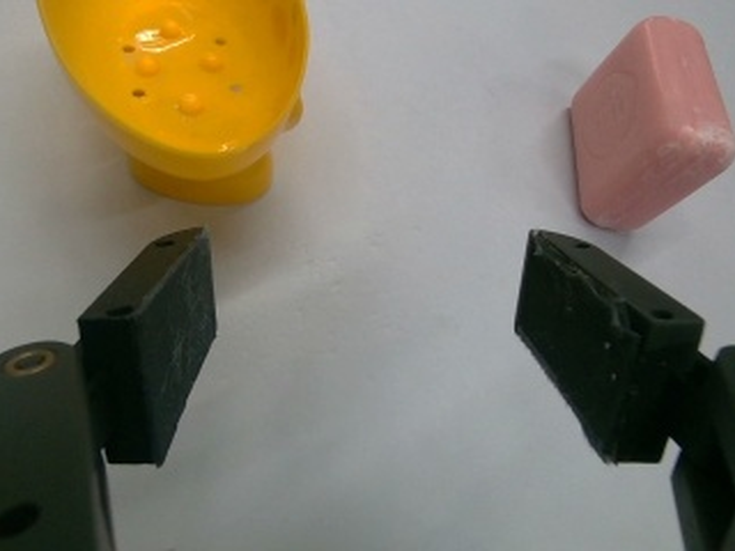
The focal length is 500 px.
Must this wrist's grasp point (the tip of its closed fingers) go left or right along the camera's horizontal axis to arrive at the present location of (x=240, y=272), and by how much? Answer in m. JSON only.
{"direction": "left", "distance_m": 0.040}

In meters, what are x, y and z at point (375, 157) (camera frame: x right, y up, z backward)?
(0.003, 0.048, -0.203)

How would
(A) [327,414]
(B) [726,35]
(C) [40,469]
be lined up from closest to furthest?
1. (C) [40,469]
2. (A) [327,414]
3. (B) [726,35]

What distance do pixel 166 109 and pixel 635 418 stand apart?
0.15 m

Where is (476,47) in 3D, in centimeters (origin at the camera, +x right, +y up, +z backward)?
(5.5, 11.7, -25.7)

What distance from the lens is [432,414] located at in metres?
0.16

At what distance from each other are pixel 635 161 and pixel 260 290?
0.476 ft

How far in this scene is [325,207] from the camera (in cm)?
18.5

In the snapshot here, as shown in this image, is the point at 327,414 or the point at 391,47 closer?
the point at 327,414

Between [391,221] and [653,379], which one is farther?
[391,221]

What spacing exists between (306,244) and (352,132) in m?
0.06

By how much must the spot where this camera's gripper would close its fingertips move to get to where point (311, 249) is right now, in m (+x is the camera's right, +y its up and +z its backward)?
(-0.018, 0.005, -0.068)

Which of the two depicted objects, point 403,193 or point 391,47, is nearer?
point 403,193

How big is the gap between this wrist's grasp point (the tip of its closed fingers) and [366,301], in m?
0.07

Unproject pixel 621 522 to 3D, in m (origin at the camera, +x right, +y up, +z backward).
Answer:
(0.080, -0.078, -0.162)

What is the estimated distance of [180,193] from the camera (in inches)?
6.57

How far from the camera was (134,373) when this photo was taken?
72 millimetres

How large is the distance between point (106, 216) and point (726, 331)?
243 mm

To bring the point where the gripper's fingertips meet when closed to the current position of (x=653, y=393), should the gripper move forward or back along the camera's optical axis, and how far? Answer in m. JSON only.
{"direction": "back", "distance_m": 0.030}

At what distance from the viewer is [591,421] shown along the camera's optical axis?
87mm

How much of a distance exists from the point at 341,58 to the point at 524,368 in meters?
0.15

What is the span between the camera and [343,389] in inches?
6.13

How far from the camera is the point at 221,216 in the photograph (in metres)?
0.17

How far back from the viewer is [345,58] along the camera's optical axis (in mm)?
226

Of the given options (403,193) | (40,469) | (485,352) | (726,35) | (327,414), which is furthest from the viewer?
(726,35)

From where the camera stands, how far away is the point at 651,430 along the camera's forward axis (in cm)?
8.0

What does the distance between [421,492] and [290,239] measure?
9.2cm
